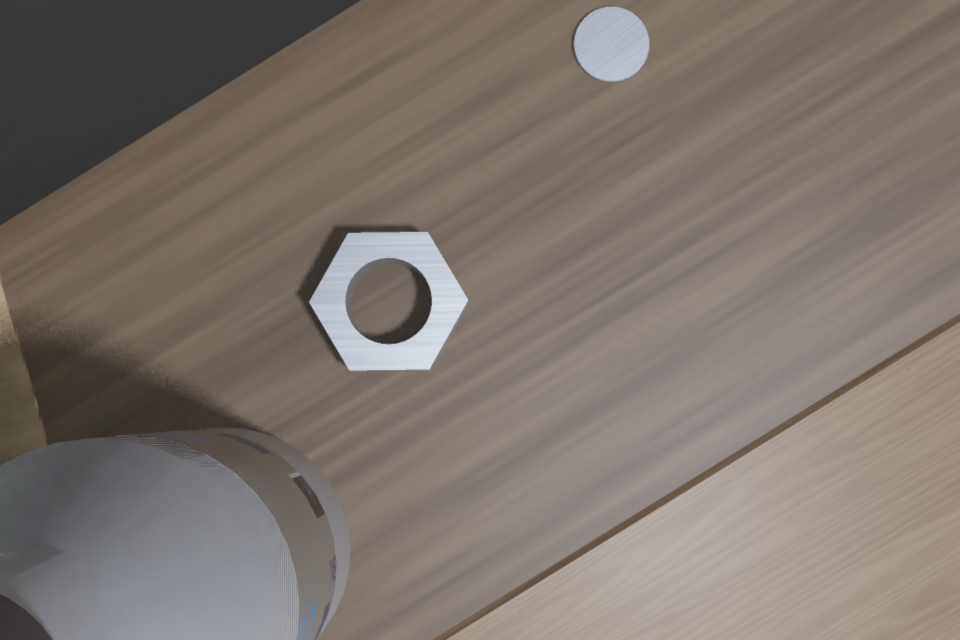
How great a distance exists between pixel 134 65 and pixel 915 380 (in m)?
0.74

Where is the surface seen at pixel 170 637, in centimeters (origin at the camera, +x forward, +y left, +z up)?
(23.7, 4.3, -4.5)

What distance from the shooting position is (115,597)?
0.23 metres

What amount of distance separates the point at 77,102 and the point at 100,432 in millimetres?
90

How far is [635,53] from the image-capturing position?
1.350ft

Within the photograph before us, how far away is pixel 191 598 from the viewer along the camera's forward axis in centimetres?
24.5

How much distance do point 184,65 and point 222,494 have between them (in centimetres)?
14.0

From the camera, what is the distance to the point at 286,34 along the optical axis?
40.4 cm

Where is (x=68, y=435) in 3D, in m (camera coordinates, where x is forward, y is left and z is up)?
(0.409, 0.099, -0.028)

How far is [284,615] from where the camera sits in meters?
0.27

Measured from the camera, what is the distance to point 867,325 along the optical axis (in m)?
0.41

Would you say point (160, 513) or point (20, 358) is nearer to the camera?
point (160, 513)

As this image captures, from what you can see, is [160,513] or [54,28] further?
[54,28]

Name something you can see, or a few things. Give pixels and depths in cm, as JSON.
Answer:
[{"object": "coin", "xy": [611, 44], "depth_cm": 41.2}]

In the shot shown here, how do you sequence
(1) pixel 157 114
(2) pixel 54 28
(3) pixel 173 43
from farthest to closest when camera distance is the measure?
(1) pixel 157 114
(3) pixel 173 43
(2) pixel 54 28

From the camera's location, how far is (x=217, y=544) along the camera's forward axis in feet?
0.85

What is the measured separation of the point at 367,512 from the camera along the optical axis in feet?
1.34

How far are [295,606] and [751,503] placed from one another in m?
0.75
